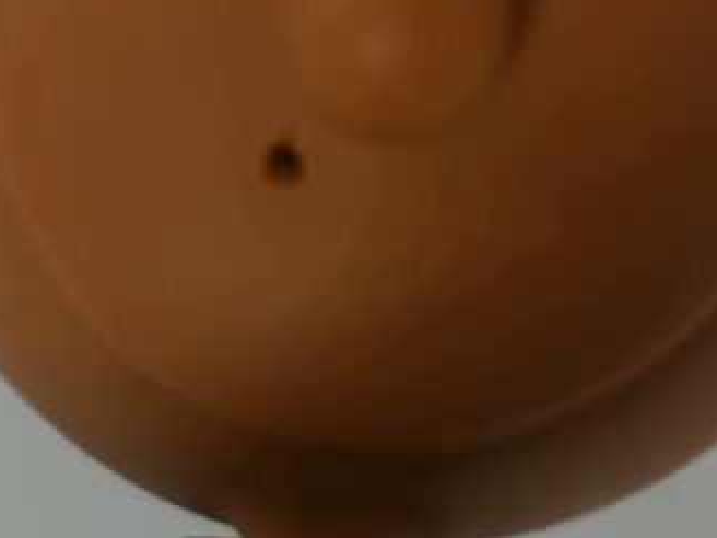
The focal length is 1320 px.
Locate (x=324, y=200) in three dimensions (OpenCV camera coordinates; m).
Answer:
(-0.002, -0.005, 0.096)

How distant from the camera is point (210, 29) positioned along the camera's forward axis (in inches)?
3.73

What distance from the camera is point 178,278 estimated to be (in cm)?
9.7

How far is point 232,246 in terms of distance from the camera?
0.097 meters

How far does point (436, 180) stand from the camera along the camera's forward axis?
96 millimetres

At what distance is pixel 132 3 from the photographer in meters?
0.094

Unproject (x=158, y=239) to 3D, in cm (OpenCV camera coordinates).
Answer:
(-1.5, -0.2, 9.7)

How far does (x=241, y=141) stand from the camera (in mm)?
96

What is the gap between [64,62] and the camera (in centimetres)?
9.5

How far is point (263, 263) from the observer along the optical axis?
0.097 m

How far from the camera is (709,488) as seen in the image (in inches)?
12.01
